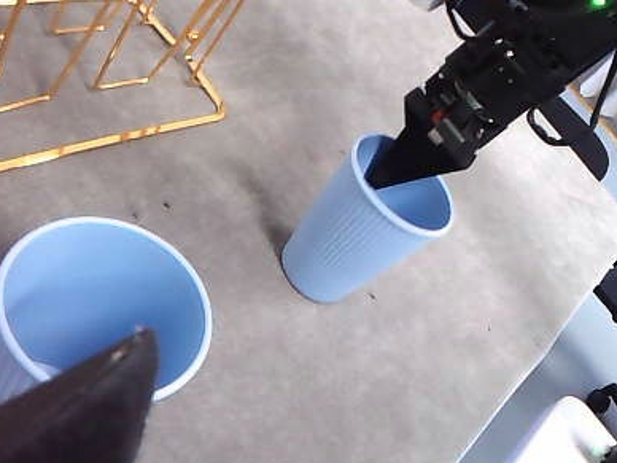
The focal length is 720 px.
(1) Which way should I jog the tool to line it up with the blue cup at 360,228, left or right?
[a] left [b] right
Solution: [a]
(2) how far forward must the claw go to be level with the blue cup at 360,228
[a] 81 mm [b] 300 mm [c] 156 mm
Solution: [b]
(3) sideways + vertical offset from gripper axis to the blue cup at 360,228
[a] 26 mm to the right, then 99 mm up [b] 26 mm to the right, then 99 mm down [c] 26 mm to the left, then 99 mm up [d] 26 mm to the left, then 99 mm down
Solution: [d]
